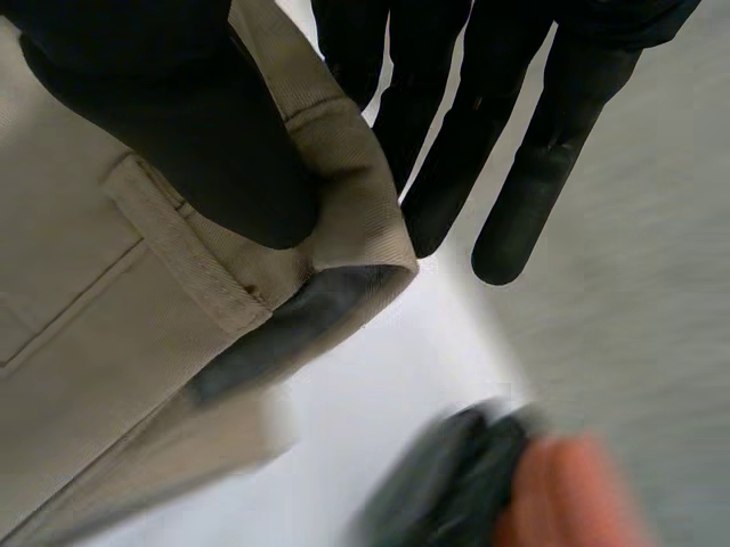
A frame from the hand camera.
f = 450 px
In terms of distance to the camera, between point (727, 203) and point (663, 381) the larger belongs to point (663, 381).
The distance separating point (224, 512) and point (727, 203) is roughly 58.9 cm.
The scene depth at point (683, 136) is 50.7 cm.
By my estimate, point (224, 512) is 24.4 cm from the camera.
Point (708, 136) and point (581, 207) differ in depth, and the closer of them is point (708, 136).
The distance separating point (554, 359) and point (708, 136) is roughly 33.4 cm.
The scene depth at point (554, 359) is 64.5 cm.
